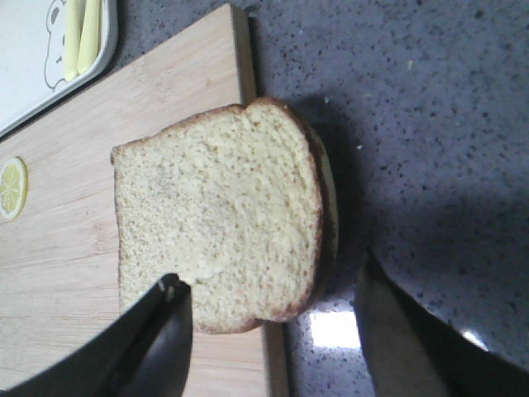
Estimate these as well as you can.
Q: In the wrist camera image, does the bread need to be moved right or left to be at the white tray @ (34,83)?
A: Left.
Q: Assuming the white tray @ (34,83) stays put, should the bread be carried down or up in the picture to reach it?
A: Up.
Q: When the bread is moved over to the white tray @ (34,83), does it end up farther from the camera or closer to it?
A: Farther.
